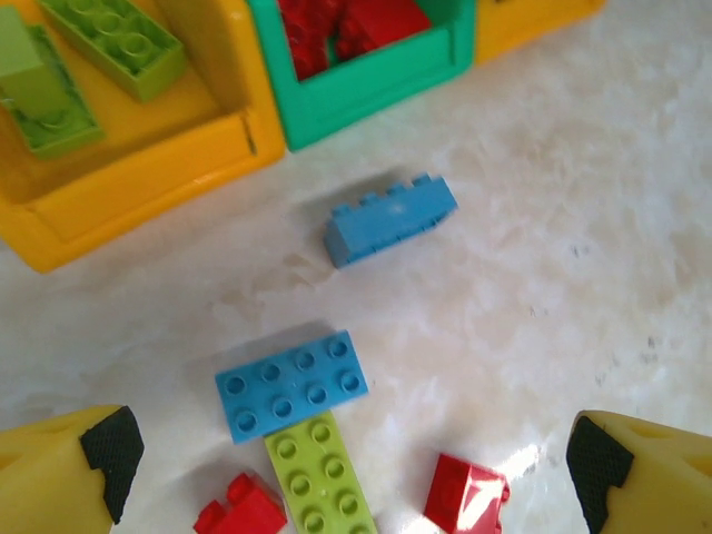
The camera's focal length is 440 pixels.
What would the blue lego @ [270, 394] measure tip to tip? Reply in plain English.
About 6.2 cm, I think.
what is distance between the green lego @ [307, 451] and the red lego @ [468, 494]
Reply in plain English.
About 7.6 cm.
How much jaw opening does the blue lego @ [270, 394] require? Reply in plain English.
It's about 3.1 cm across.
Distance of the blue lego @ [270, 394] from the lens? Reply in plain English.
19.3 cm, roughly.
